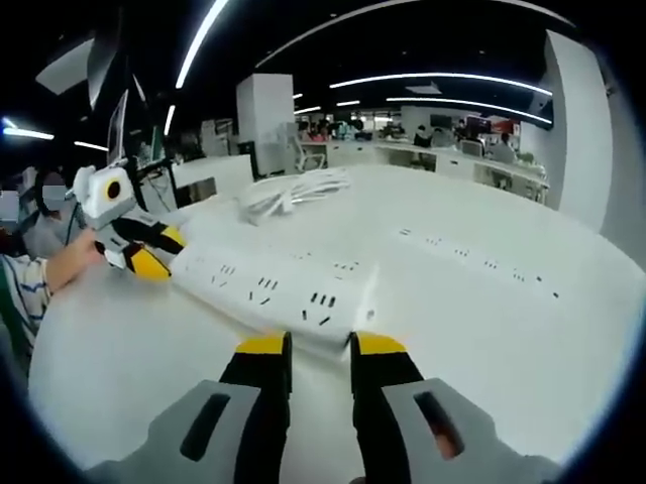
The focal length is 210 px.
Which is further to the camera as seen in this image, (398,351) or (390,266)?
(390,266)

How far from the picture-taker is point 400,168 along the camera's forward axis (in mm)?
759

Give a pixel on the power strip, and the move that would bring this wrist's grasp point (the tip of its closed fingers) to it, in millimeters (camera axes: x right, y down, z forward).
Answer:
(267, 287), offset (-52, -19, 31)

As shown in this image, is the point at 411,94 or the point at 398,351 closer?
the point at 398,351

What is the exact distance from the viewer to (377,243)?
0.259 meters

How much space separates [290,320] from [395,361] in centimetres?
8.0

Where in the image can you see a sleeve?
(26, 283)

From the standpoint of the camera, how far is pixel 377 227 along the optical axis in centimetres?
30.0

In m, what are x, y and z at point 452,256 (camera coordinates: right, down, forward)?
(0.158, 0.018, 0.221)

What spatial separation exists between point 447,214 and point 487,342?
0.279 m

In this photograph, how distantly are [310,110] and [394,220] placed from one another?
5398 mm

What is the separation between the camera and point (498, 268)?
0.620 feet

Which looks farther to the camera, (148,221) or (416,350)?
(148,221)

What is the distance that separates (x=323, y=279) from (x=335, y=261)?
7.5 cm

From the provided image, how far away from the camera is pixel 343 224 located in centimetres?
31.4

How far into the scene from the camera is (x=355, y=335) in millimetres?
99

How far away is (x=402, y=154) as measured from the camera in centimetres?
261.6

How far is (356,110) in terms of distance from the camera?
464.2 centimetres

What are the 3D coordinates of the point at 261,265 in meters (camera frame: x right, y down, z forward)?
(-0.050, 0.021, 0.177)
